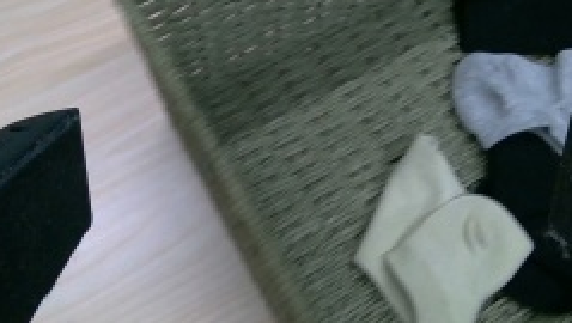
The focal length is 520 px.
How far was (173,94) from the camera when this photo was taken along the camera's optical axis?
0.201m

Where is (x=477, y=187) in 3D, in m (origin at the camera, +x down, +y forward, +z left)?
(0.015, 0.309, -0.114)

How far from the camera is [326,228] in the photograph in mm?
301

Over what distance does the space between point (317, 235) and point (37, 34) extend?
22.7cm

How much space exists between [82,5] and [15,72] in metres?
0.063

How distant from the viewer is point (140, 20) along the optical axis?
21.0 cm

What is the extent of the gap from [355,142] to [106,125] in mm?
154

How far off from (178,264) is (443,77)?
7.99 inches

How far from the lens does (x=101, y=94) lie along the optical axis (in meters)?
0.329

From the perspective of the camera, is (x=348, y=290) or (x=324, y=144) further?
(x=324, y=144)

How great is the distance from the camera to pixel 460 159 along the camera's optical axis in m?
0.317

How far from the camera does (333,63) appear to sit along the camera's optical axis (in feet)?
1.102

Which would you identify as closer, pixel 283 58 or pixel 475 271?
pixel 475 271

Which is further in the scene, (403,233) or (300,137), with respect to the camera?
(300,137)

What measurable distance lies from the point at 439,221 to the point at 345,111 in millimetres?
89

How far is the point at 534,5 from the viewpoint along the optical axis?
34.8 centimetres

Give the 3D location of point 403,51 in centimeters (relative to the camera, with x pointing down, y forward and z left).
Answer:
(-7.3, 34.2, -7.8)

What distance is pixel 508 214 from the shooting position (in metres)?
0.283

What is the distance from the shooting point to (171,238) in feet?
0.986

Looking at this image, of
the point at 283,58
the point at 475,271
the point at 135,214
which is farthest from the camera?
the point at 283,58

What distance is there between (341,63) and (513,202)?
0.134 m

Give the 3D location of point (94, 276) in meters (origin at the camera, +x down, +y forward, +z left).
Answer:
(0.064, 0.292, 0.106)

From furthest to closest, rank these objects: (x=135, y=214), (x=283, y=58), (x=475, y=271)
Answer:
(x=283, y=58) → (x=135, y=214) → (x=475, y=271)
